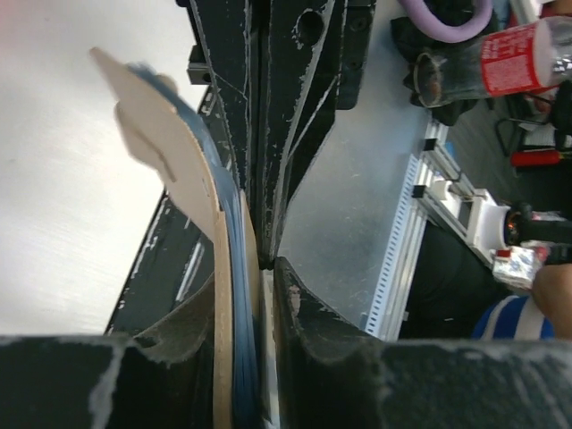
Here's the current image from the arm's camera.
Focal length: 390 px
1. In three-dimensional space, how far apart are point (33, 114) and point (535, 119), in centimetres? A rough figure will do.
468cm.
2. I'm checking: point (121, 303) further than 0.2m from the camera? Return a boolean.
True
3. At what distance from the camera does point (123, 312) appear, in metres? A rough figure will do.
0.40m.
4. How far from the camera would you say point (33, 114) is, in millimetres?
333mm.
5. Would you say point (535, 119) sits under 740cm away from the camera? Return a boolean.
True
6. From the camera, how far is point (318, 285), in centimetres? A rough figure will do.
62cm.
